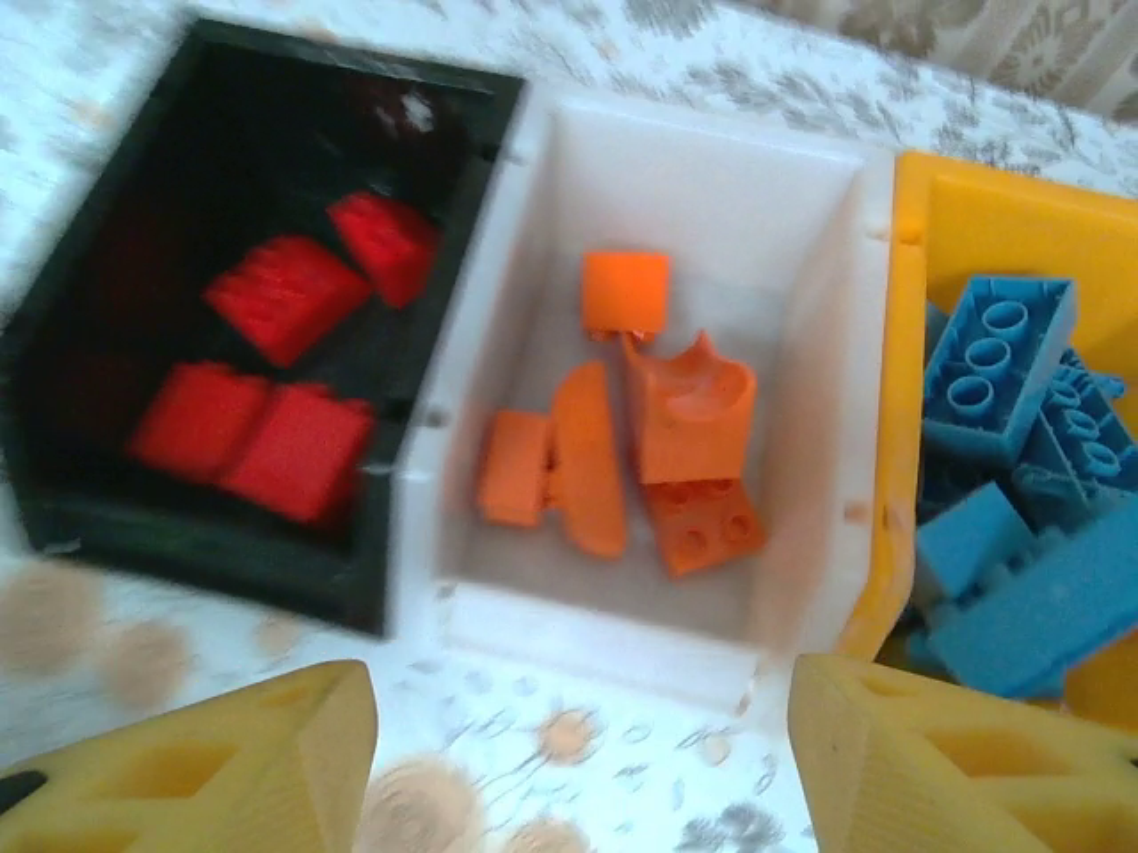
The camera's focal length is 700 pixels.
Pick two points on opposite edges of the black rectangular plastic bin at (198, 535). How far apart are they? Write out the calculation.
True size ≈ 18.2 cm
Opposite edges: (164, 580), (328, 43)
Apparent size = √((328 − 164)² + (580 − 43)²) = 561 px
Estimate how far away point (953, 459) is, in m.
0.222
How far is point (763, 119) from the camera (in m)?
0.327
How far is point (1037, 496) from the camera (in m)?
0.201
